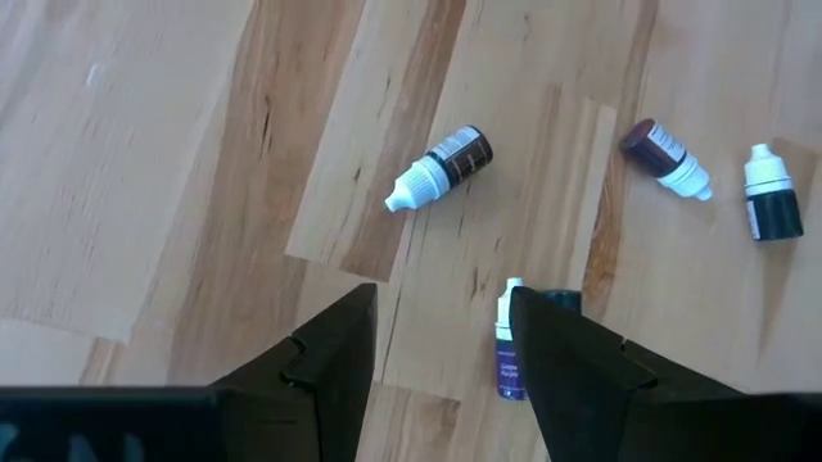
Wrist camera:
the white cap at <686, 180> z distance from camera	19.3 cm
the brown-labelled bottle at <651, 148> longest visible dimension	5.0 cm
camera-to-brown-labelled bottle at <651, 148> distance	19.0 cm
